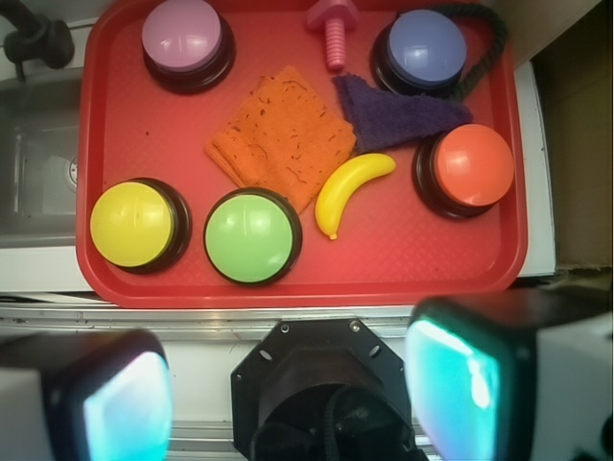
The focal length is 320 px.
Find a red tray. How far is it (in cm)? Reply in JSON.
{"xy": [403, 260], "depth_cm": 28.9}
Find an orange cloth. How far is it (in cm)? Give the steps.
Position in the image: (283, 139)
Opposite edges: (241, 105), (325, 182)
Size in pixels = √((325 - 241)² + (182 - 105)²) = 114 px
Actual size ≈ 10.0 cm
Depth = focal length · actual size / size in pixels = 320 · 10.0 / 114 = 28.1 cm
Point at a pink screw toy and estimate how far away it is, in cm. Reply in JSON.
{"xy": [335, 33], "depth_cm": 28.3}
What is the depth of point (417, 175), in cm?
28.1
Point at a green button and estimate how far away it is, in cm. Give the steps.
Position in the image: (251, 235)
Opposite edges: (204, 236), (301, 236)
Size in pixels = 301 - 204 = 97 px
Actual size ≈ 8.0 cm
Depth = focal length · actual size / size in pixels = 320 · 8.0 / 97 = 26.4 cm
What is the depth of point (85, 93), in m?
0.280
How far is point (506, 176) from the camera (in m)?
0.259
